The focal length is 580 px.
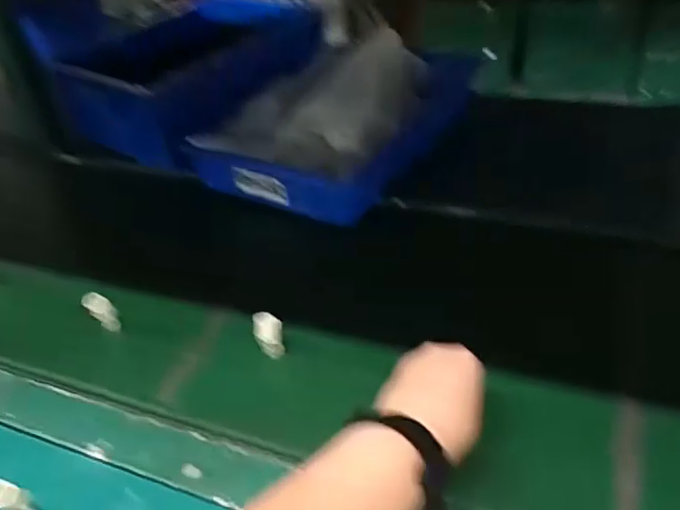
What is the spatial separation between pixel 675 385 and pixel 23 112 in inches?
41.91

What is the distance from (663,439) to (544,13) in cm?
176.8

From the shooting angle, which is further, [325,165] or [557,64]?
[557,64]

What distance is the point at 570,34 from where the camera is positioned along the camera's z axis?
6.772 ft

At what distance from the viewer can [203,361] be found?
58.3 cm

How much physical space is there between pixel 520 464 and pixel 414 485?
172 mm

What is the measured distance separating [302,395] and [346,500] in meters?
0.285

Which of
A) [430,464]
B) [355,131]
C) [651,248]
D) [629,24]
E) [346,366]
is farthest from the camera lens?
[629,24]

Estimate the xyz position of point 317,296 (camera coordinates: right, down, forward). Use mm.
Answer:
(-32, 60, 849)

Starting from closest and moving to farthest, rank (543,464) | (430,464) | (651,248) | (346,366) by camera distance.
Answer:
1. (430,464)
2. (543,464)
3. (346,366)
4. (651,248)

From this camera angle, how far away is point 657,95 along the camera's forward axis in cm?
202.6

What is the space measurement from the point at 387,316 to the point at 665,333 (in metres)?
0.356

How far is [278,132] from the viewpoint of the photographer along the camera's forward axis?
832mm

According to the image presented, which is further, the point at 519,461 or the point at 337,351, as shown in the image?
the point at 337,351

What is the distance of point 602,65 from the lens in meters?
2.076

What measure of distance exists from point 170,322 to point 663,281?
593 mm

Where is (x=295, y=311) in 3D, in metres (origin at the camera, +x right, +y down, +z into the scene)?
(-0.064, 0.081, 0.841)

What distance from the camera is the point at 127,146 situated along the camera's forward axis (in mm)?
1010

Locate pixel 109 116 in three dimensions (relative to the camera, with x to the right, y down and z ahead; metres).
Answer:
(-0.383, -0.231, 0.971)

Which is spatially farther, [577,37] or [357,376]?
[577,37]

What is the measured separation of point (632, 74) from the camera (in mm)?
2042

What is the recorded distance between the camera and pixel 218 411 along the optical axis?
1.859 feet

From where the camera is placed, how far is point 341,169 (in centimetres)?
76.8
